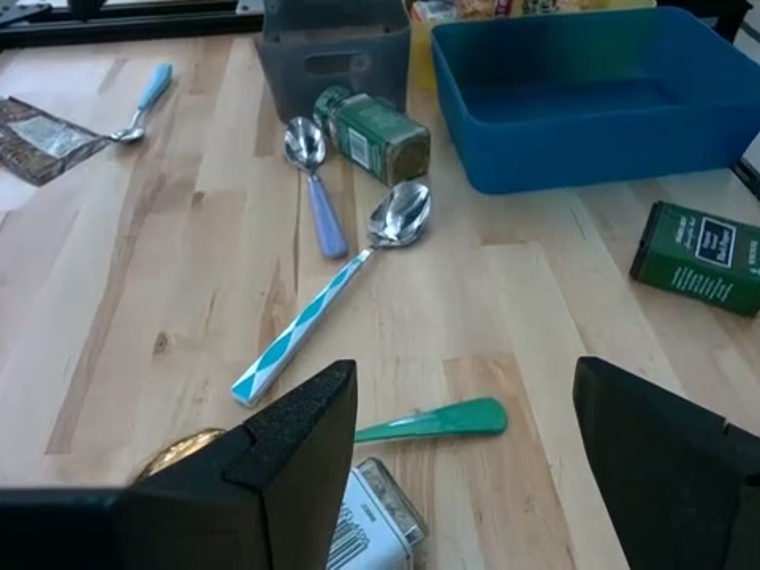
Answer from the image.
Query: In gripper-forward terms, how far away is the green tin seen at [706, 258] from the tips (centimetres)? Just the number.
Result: 20.6
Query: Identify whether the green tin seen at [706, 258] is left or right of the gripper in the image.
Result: right
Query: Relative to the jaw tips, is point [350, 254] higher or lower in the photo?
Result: higher
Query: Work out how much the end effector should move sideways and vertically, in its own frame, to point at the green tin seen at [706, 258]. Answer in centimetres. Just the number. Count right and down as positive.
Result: [16.5, 3.4]
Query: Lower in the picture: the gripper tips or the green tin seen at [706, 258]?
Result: the gripper tips
